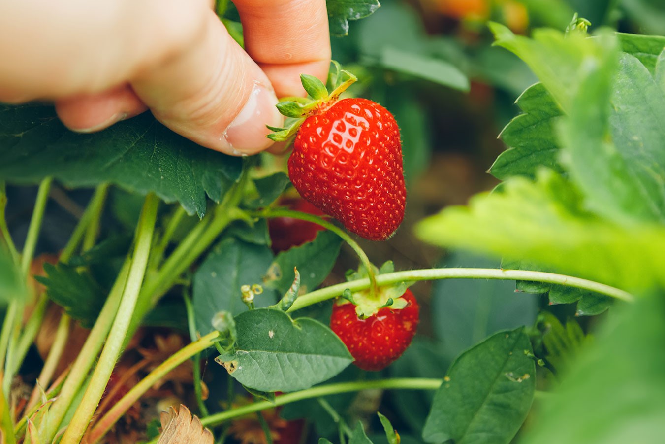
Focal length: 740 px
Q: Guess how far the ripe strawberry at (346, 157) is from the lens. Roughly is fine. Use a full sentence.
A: The camera sees the ripe strawberry at (346, 157) at a depth of 19 cm.
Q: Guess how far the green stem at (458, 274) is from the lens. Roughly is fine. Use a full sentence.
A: The camera sees the green stem at (458, 274) at a depth of 18 cm.
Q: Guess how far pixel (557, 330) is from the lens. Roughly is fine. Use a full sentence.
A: The camera sees pixel (557, 330) at a depth of 20 cm.
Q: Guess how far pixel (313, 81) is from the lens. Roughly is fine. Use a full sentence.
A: The camera sees pixel (313, 81) at a depth of 19 cm.
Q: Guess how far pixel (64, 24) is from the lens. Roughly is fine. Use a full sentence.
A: The camera sees pixel (64, 24) at a depth of 13 cm.
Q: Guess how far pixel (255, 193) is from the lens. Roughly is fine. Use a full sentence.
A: The camera sees pixel (255, 193) at a depth of 22 cm.
